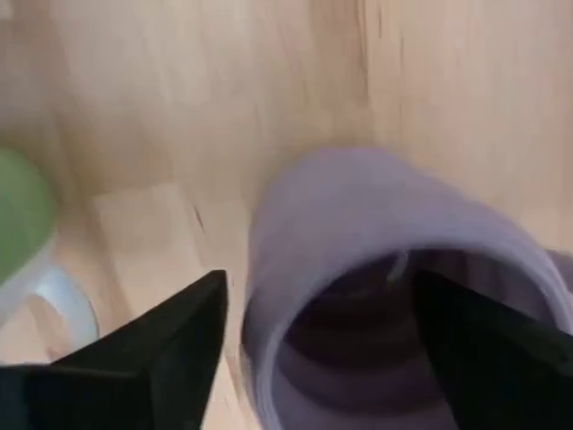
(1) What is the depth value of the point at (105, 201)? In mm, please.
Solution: 174 mm
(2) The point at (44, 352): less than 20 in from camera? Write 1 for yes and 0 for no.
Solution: 1
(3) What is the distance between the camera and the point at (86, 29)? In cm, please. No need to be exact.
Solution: 15 cm
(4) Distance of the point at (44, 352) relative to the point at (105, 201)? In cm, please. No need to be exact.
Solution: 9 cm
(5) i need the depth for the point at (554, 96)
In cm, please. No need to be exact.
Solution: 17 cm
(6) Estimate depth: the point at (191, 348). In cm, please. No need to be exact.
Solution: 8 cm
